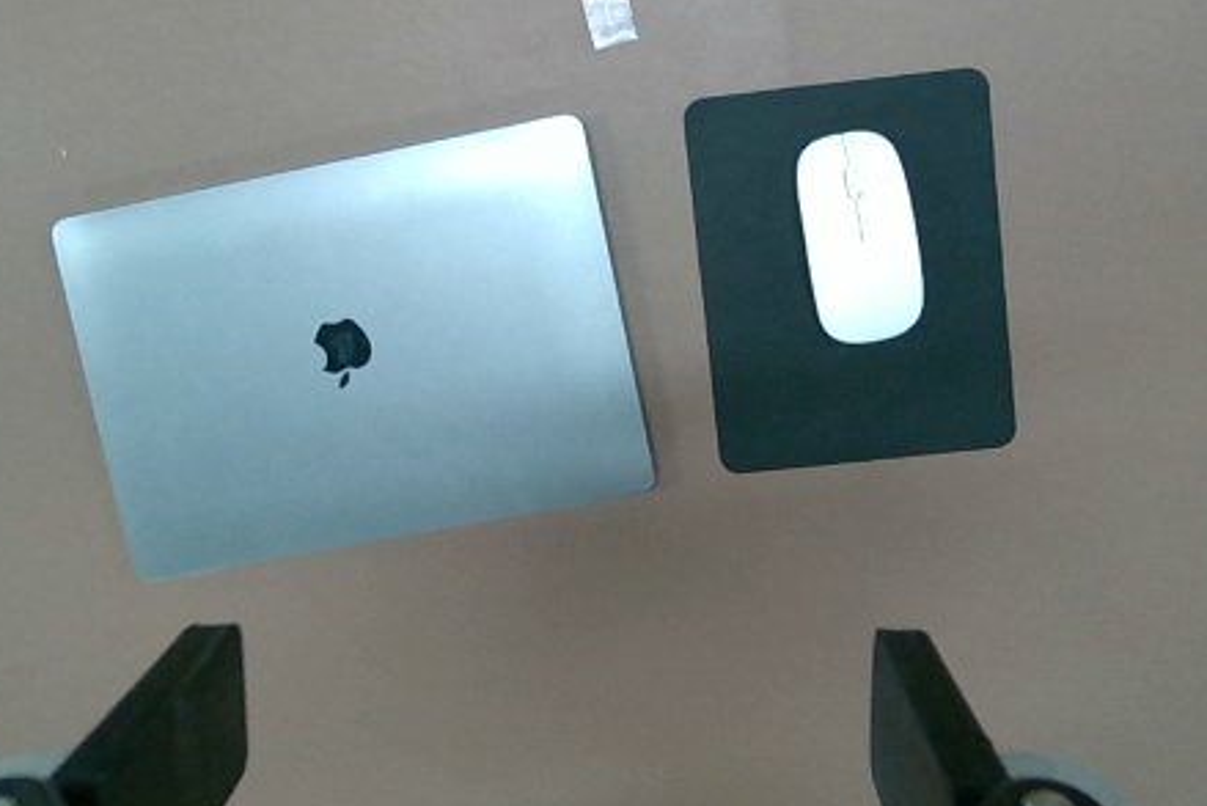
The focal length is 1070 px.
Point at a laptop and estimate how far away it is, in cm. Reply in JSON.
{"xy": [372, 347], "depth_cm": 58.5}
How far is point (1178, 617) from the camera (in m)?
0.589
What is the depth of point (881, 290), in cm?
57.9
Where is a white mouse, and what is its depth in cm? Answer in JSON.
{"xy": [859, 226], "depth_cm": 57.7}
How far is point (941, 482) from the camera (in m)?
0.588
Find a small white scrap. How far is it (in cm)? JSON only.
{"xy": [608, 6], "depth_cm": 57.2}
